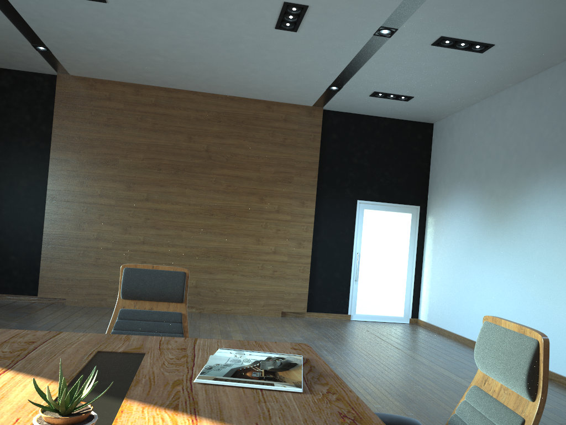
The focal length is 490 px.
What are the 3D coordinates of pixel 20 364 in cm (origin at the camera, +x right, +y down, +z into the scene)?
(-96, 47, 180)

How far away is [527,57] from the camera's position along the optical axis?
5784 mm

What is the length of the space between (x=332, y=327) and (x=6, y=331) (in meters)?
6.06

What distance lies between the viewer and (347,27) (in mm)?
5369

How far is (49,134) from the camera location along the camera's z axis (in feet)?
26.2

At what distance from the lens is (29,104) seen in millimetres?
7928

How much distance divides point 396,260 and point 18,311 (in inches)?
245

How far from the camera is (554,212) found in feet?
18.9

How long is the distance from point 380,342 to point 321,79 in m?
3.88

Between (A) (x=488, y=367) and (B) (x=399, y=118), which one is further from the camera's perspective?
(B) (x=399, y=118)

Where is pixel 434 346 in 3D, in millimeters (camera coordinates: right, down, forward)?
(2167, 1589, 7019)

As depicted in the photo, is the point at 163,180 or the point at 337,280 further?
the point at 337,280

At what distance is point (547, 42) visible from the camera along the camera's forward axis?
5.33 meters

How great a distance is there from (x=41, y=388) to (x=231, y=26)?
4956mm

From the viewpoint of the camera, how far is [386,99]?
783 cm

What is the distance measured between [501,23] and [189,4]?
10.6ft

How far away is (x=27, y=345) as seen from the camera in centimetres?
208

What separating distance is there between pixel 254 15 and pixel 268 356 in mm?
4245

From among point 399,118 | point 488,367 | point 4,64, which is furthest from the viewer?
point 399,118

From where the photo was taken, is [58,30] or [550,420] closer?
[550,420]

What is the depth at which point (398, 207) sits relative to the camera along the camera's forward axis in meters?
8.95

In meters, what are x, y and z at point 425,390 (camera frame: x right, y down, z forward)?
(1.38, 1.50, 4.71)

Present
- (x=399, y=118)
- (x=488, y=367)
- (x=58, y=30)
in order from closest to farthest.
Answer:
(x=488, y=367) → (x=58, y=30) → (x=399, y=118)
